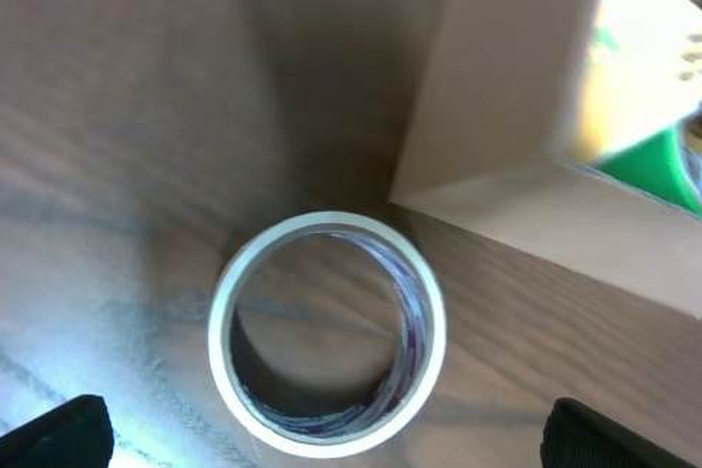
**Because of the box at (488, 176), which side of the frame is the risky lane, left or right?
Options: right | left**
right

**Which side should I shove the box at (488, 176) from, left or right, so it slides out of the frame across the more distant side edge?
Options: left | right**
right

